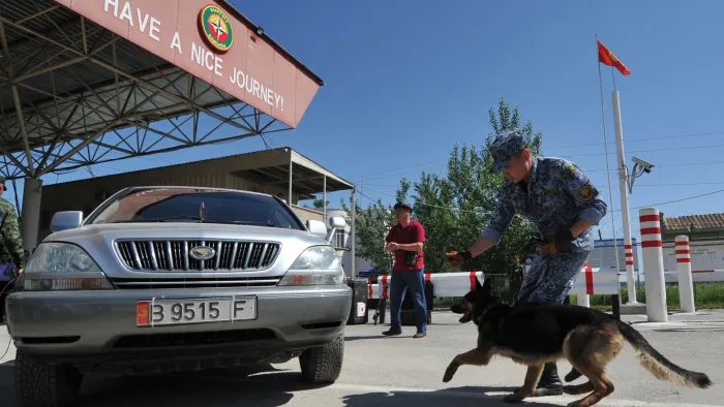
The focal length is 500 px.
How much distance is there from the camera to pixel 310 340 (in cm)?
293

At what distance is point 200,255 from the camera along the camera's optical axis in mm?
2766

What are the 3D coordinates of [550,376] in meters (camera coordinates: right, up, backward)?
(1.22, -1.12, -3.23)

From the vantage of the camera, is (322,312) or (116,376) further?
(116,376)

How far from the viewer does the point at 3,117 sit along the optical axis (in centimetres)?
1658

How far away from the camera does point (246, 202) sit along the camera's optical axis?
13.8ft

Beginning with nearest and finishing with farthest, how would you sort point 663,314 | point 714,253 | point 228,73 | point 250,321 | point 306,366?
point 250,321, point 306,366, point 663,314, point 228,73, point 714,253

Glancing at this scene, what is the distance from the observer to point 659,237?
718cm

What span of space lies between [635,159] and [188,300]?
36.0ft

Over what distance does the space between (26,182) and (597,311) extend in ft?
55.4

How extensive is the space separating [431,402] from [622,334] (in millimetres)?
1161

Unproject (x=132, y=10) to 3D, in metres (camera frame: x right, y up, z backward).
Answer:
(-4.50, 3.79, -9.85)

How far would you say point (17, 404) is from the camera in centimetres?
318

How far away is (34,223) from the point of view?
48.6ft

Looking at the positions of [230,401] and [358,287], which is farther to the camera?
[358,287]

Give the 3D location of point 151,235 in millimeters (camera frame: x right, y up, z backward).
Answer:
(-1171, -175, -2791)

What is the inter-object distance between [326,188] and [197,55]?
8653 millimetres

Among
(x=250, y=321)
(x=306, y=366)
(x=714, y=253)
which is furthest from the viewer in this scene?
(x=714, y=253)

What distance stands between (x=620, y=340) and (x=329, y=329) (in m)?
1.60

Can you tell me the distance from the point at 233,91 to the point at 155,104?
4147mm

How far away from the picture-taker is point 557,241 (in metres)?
2.89

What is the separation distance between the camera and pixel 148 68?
1305 cm
